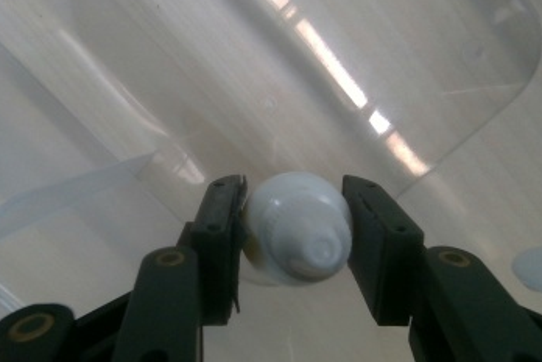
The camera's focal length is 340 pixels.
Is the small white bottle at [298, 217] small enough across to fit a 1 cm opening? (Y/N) N.
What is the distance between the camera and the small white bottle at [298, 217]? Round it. Approximately 8 cm.
